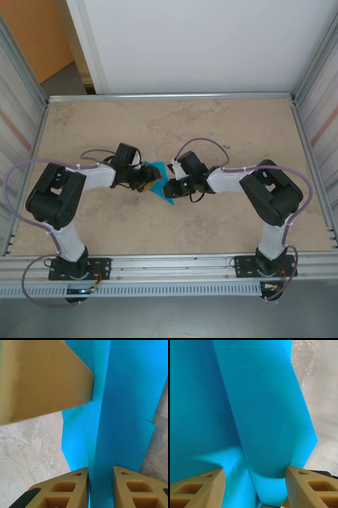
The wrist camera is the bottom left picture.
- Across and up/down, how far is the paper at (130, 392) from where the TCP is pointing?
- Right: 2 cm, then up: 5 cm
